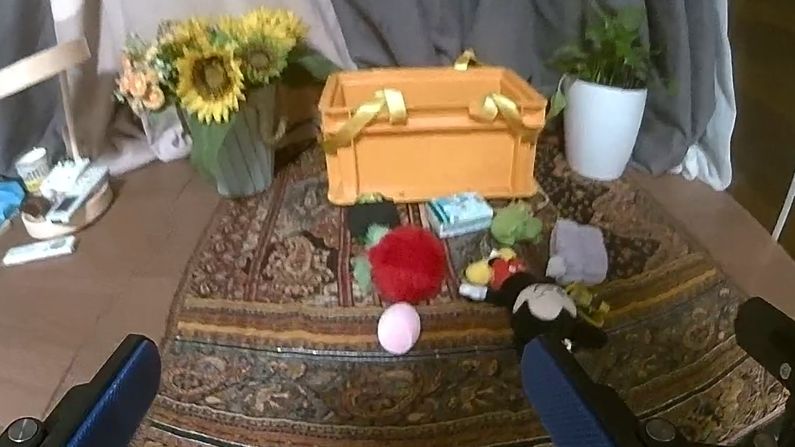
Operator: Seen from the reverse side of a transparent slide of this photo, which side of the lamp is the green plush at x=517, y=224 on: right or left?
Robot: left
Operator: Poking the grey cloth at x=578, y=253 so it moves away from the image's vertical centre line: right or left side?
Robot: left
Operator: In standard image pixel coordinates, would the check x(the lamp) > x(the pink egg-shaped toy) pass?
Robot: no
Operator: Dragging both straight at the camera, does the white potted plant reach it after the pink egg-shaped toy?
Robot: yes
